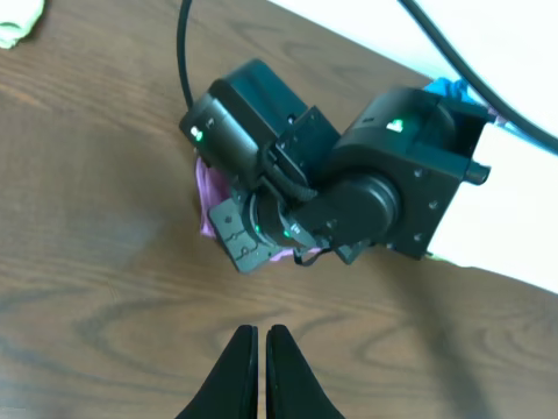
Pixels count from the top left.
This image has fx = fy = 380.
1. Of point (x=480, y=352) and point (x=22, y=136), which one is farther from the camera?
point (x=480, y=352)
2. How far away does point (x=13, y=161) sit from the point where this was shot in inches? Round it.
14 inches
3. between point (x=495, y=378) and point (x=415, y=34) which is further from camera
point (x=415, y=34)
4. how far away is point (x=391, y=109) from point (x=22, y=136)
Give it in inches. Round it.
14 inches
5. How far does the camera sit from point (x=395, y=393) in inches? Round it.
18 inches
6. Next, the distance between point (x=395, y=393) and point (x=480, y=352). Give it in inches. Round it.
7 inches
7. Need depth of point (x=391, y=109) from the camera. Give it in inches. Round it.
8 inches
